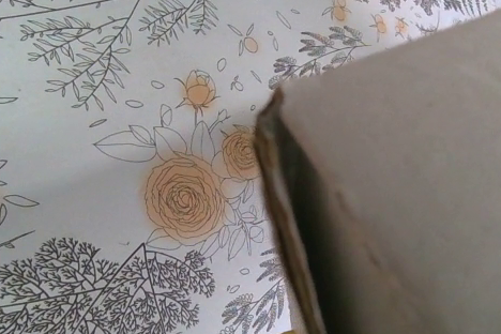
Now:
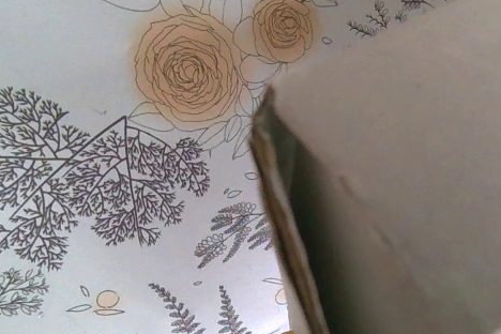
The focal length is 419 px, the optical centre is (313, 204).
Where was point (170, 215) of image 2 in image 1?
[189, 318]
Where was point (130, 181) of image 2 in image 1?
[154, 296]
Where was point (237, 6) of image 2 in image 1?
[210, 145]
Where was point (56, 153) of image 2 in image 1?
[93, 285]
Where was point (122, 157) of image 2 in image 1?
[145, 277]
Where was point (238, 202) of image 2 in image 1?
[239, 295]
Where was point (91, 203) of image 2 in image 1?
[126, 322]
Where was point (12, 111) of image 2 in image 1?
[56, 257]
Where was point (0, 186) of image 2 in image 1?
[51, 324]
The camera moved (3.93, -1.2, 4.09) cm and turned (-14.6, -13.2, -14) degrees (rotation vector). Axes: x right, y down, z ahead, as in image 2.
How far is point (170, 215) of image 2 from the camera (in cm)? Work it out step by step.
In image 1: (189, 318)
Lens distortion: small
Corrected for the turn = (189, 318) rotated by (14.6, 13.2, 14) degrees = (281, 187)
Parallax in x = 281 - 170 = 111 px
Pixels from centre = 281 - 313 = -32 px
Depth = (focal length * move right - pixels from centre * move ahead) / parallax = (419 * 3.93 - (-32) * 4.09) / 111 = (1646.67 - (-130.88)) / 111 = 1777.55 / 111 = 16.0 cm
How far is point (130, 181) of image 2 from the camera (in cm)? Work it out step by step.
In image 1: (154, 296)
Lens distortion: small
Corrected for the turn = (154, 296) rotated by (14.6, 13.2, 14) degrees = (255, 159)
Parallax in x = 255 - 130 = 125 px
Pixels from centre = 255 - 313 = -58 px
Depth = (focal length * move right - pixels from centre * move ahead) / parallax = (419 * 3.93 - (-58) * 4.09) / 125 = (1646.67 - (-237.22)) / 125 = 1883.89 / 125 = 15.1 cm
